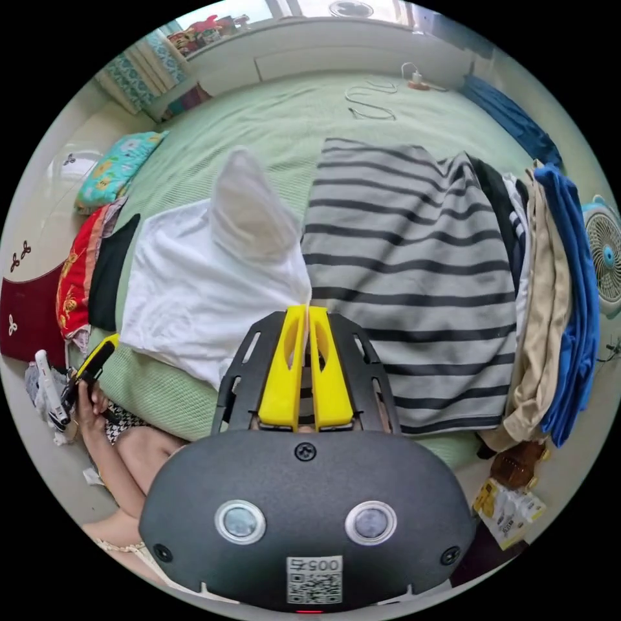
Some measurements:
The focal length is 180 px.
Report the depth value at pixel 286,151. Use m. Answer: About 0.260 meters from the camera.
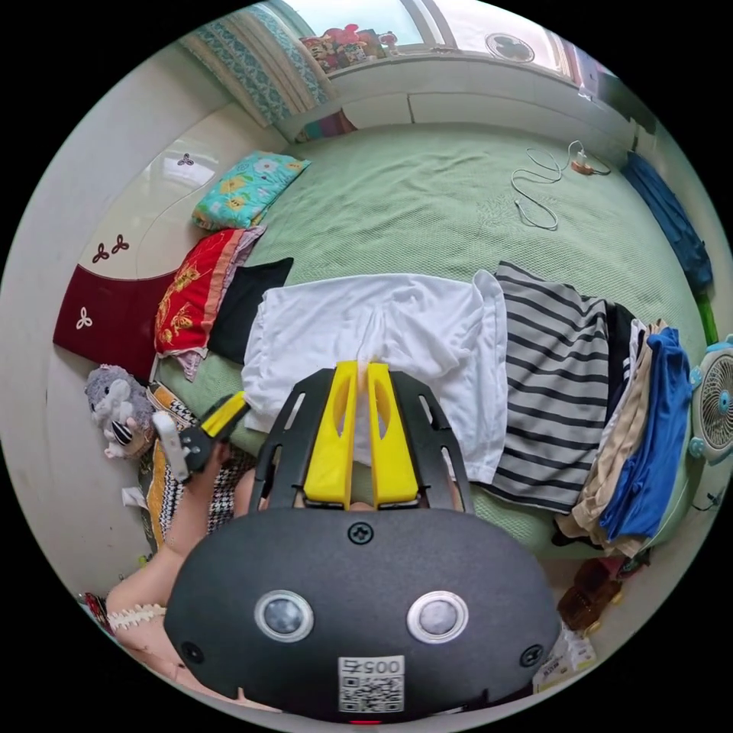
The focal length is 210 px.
Report the depth value at pixel 492,260. Use m. Answer: About 0.362 meters from the camera.
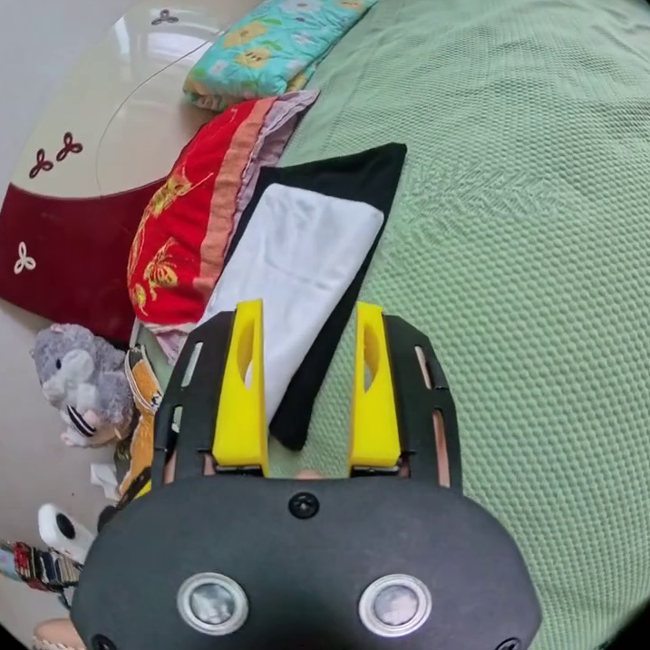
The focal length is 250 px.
Report the depth value at pixel 322,112. Use m. Answer: About 0.344 meters from the camera.
